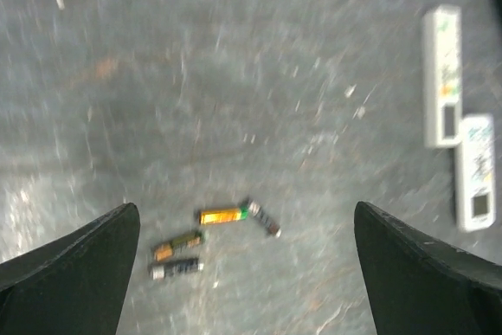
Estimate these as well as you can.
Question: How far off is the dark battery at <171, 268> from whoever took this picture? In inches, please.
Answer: approx. 12.1 in

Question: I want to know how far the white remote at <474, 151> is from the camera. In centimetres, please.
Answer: approx. 42.2 cm

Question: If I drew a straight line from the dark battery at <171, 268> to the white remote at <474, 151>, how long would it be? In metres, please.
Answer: approx. 0.354 m

